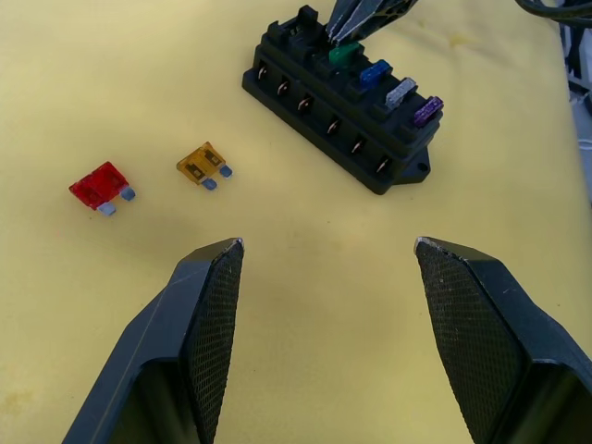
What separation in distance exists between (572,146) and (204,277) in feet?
0.865

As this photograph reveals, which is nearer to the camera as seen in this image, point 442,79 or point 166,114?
point 166,114

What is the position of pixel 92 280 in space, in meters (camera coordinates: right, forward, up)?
(-0.080, 0.141, -0.024)

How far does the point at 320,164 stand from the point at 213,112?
63 millimetres

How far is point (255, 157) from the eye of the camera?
184 millimetres

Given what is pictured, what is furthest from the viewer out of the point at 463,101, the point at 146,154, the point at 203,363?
the point at 463,101

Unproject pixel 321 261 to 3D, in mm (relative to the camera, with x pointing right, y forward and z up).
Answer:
(11, 163, -19)

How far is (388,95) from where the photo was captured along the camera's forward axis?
168mm

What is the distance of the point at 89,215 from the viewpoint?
153 millimetres

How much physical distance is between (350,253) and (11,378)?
13.5 cm

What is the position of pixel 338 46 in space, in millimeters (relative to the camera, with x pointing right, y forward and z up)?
(20, 177, 84)

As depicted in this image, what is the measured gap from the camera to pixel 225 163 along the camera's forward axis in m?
0.173

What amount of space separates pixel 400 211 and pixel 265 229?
2.76 inches

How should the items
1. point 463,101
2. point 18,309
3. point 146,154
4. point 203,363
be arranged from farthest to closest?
point 463,101 → point 146,154 → point 18,309 → point 203,363

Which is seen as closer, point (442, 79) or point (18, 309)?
point (18, 309)

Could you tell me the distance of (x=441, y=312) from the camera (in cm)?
8.4

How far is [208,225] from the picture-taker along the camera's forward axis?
0.162 metres

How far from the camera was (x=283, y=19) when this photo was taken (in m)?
0.238

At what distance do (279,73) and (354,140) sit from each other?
5.1cm

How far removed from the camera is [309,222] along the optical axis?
0.172 meters

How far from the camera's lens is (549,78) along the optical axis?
0.266 m

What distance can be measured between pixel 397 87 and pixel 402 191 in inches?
2.06
